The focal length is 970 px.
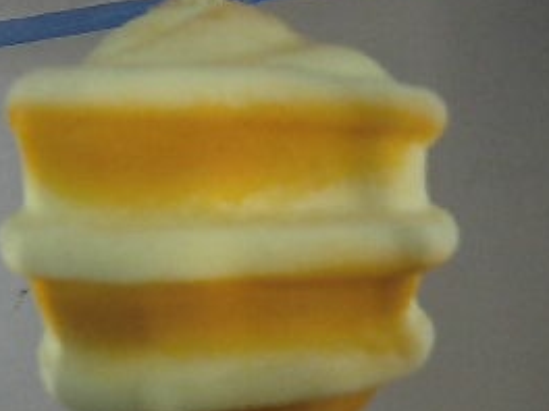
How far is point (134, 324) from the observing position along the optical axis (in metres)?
0.114

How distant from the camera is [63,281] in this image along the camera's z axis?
11.5cm

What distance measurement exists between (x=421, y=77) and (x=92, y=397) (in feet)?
0.969

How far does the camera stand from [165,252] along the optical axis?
0.112 meters

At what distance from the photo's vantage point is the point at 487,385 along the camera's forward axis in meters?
0.441

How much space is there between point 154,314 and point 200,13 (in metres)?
0.043

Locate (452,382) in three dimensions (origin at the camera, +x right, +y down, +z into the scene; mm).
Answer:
(76, 76, 439)

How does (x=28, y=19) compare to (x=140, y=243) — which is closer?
(x=140, y=243)

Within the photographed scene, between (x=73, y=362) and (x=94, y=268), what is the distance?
0.013 metres

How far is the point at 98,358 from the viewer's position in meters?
0.116

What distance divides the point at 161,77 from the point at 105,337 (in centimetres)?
3.2

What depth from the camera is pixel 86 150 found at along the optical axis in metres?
0.114

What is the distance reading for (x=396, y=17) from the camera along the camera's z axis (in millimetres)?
382

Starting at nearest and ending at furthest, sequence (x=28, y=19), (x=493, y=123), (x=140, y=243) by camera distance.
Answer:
(x=140, y=243), (x=28, y=19), (x=493, y=123)

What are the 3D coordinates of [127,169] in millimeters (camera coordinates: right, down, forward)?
(-17, -4, 114)

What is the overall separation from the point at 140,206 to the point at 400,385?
33.8cm

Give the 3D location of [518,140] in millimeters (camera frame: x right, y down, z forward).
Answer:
(97, -27, 405)

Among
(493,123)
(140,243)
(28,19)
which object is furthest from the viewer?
(493,123)

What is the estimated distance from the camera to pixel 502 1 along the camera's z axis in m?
0.385

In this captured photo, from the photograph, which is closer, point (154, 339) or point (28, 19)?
point (154, 339)

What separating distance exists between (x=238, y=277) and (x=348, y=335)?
17 mm

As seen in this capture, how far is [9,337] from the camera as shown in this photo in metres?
0.410

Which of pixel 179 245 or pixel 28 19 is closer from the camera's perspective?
pixel 179 245
